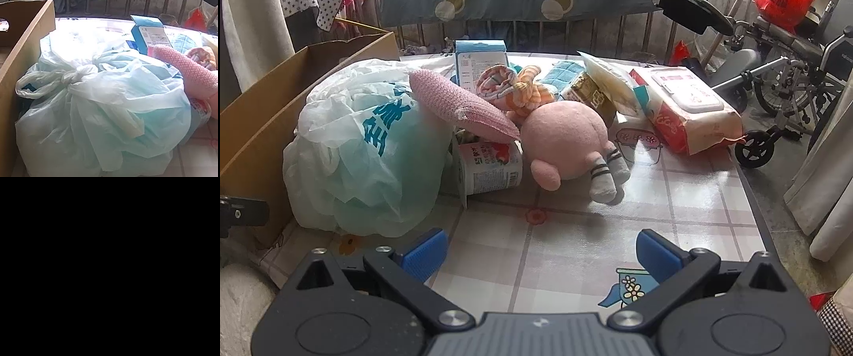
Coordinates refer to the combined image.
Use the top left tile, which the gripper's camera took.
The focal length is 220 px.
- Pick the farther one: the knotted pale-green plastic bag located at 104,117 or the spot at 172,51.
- It's the spot at 172,51.
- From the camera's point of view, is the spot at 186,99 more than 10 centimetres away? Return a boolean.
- true
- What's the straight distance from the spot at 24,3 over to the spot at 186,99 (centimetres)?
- I get 37.5 centimetres.
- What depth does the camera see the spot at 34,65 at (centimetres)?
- Estimated at 25.7 centimetres.
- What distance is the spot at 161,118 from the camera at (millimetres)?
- Approximately 209 millimetres.
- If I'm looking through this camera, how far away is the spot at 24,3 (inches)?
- About 16.5 inches.
